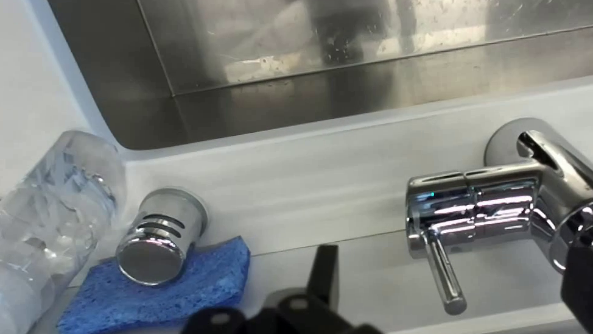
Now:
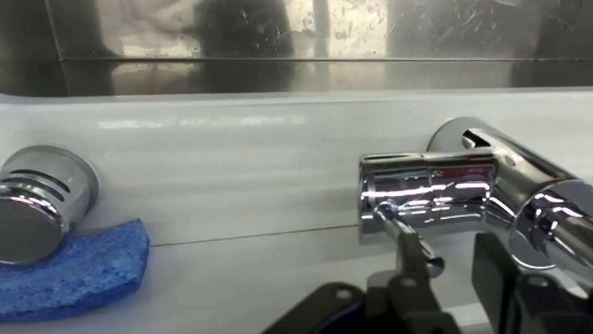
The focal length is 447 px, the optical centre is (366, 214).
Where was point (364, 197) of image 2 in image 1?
[410, 218]
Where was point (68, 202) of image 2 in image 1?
[184, 235]
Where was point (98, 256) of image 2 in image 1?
[210, 274]
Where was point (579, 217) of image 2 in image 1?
out of view
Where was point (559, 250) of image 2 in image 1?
out of view
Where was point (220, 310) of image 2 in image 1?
hidden
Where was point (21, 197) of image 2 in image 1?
[152, 239]
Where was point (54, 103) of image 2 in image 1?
[167, 155]
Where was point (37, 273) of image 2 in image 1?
[170, 291]
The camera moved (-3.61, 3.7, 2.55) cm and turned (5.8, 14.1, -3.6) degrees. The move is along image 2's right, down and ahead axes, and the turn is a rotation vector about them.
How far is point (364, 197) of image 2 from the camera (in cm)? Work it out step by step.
Same point in image 1: (410, 218)
Lens distortion: small
Corrected for the turn = (410, 218) rotated by (-5.8, -14.1, 3.6) degrees = (297, 263)
Shift in x = 297 - 364 = -67 px
Pixels from centre = 297 - 366 = -69 px
Depth = (focal length * move right - pixels from centre * move ahead) / shift = (447 * (-3.61) - (-69) * 2.55) / (-67) = (-1613.67 - (-175.95)) / (-67) = -1437.72 / (-67) = 21.5 cm
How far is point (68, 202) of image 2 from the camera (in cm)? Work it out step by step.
Same point in image 1: (184, 235)
Lens distortion: small
Corrected for the turn = (184, 235) rotated by (-5.8, -14.1, 3.6) degrees = (33, 270)
Shift in y = 270 - 202 = 68 px
Pixels from centre = 270 - 214 = 56 px
Depth = (focal length * move down - pixels from centre * move ahead) / shift = (447 * 3.7 - 56 * 2.55) / 68 = (1653.9 - 142.8) / 68 = 1511.1 / 68 = 22.2 cm
